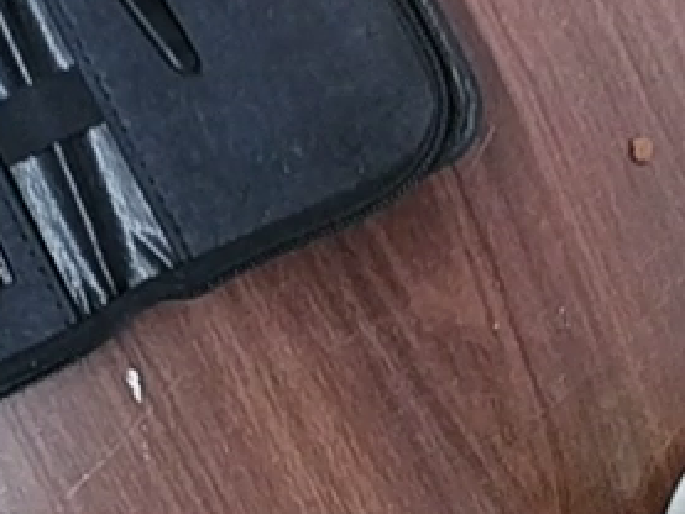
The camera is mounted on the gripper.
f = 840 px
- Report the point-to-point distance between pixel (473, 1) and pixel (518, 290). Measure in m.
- I'd say 0.090 m.
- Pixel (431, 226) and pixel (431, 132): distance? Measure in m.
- About 0.059 m apart.
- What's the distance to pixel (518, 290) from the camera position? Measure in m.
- Roughly 0.259 m from the viewpoint.
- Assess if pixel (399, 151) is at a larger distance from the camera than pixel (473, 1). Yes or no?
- No
